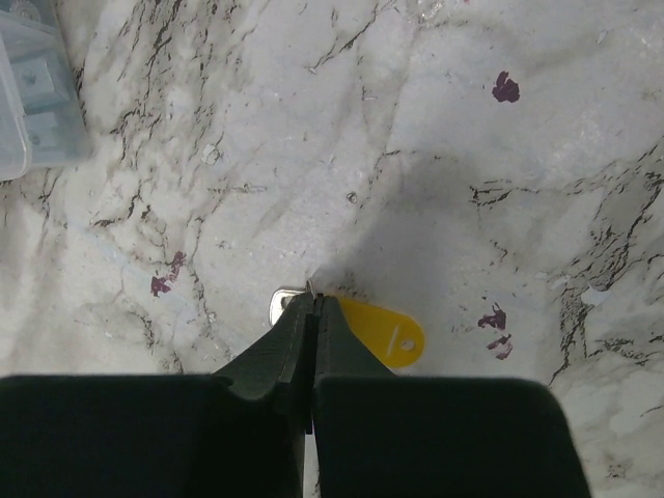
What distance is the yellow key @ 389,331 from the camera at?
15.3 centimeters
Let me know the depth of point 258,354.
8.9 centimeters
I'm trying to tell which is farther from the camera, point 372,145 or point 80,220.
Point 80,220
